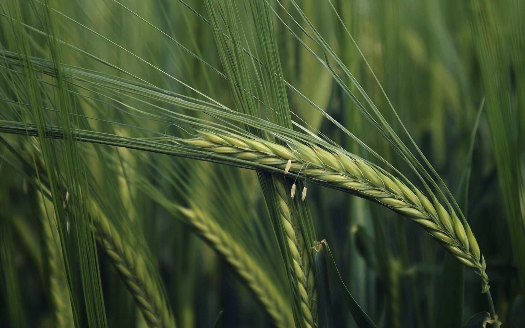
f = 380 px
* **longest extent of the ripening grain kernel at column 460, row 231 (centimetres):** 1.1
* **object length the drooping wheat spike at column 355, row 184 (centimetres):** 7.7
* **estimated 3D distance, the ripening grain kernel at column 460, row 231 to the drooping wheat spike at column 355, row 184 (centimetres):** 3.0
